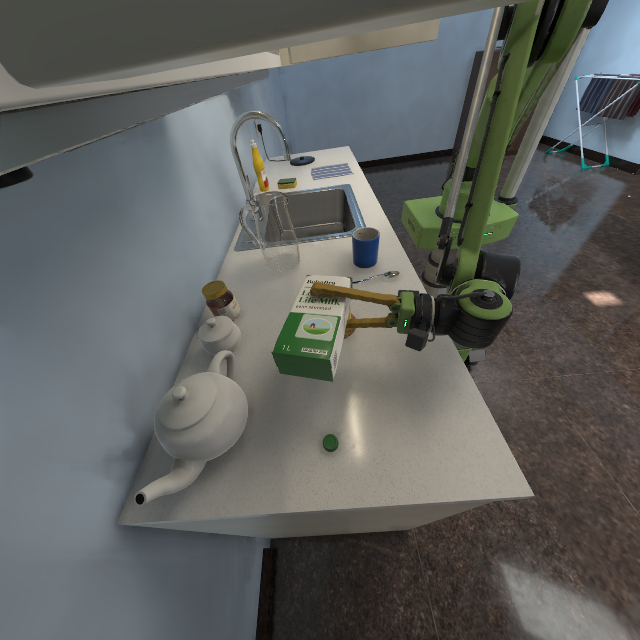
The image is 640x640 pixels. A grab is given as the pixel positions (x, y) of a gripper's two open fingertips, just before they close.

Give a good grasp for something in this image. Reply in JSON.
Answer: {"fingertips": [[319, 433], [341, 453]]}

